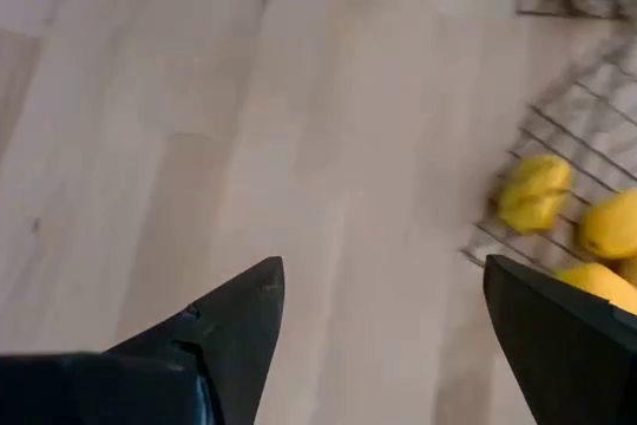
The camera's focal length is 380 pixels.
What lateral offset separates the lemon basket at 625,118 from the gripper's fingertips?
Should be 10.5in to the right.
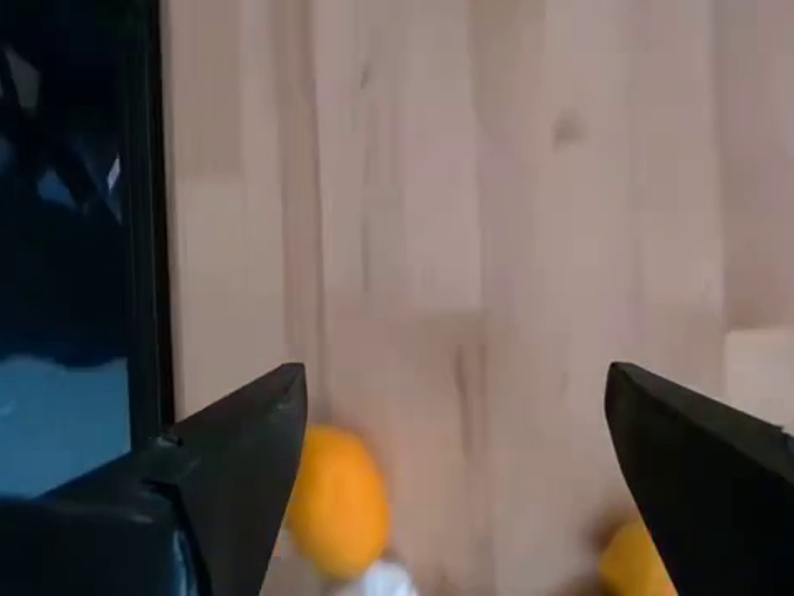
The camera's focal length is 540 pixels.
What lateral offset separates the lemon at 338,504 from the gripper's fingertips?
Should be 2.0in to the left.
